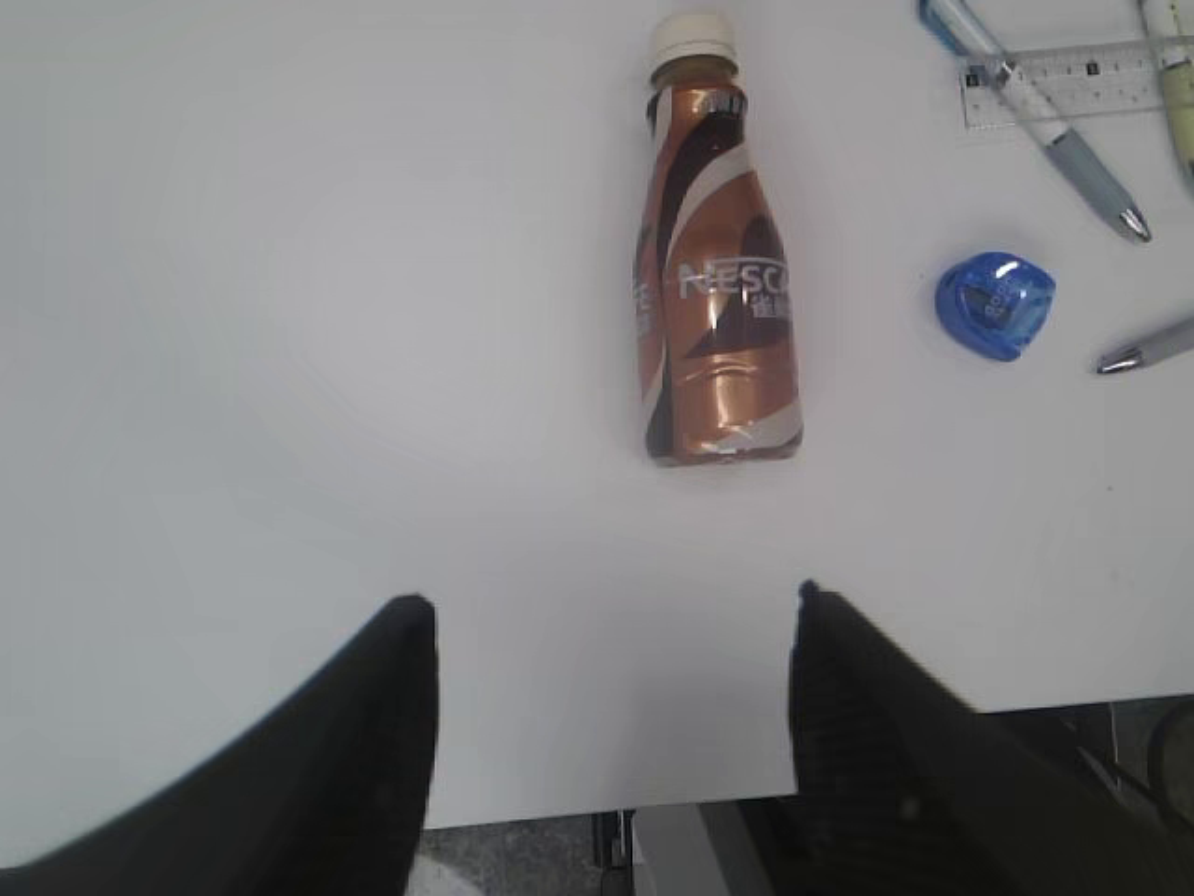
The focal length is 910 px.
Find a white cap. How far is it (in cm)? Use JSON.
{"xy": [681, 36], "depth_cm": 33.5}
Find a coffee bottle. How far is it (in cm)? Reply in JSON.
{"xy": [711, 269], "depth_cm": 31.6}
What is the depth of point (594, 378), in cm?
36.8
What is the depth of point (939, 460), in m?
0.371
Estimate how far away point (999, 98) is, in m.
0.376
